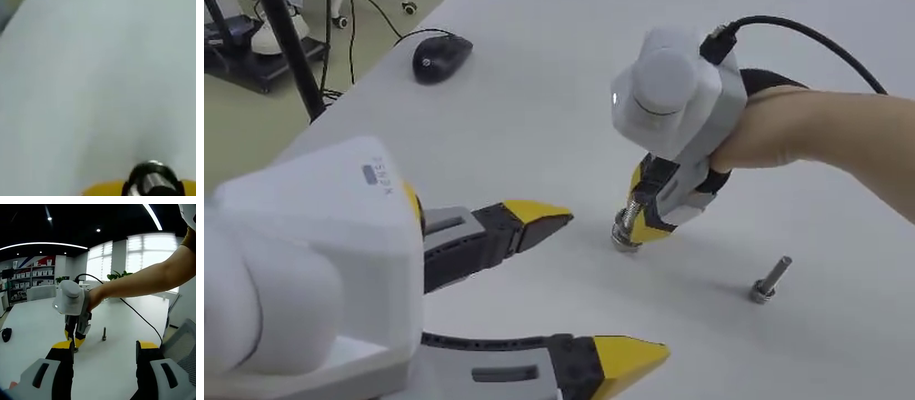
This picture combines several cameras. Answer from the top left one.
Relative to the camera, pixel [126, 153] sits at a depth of 5.8 inches.
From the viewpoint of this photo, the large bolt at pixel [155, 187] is 3.1 inches away.
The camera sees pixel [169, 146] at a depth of 5.6 inches.
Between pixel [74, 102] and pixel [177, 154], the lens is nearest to pixel [177, 154].
